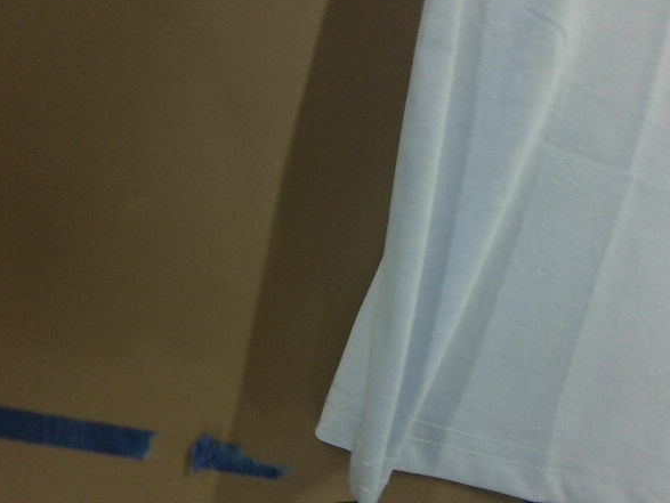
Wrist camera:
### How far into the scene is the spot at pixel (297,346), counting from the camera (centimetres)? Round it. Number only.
18

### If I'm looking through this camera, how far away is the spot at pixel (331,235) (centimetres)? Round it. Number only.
19

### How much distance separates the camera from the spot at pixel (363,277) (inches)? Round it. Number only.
8

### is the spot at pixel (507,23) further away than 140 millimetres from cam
yep

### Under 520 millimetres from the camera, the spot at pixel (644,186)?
yep

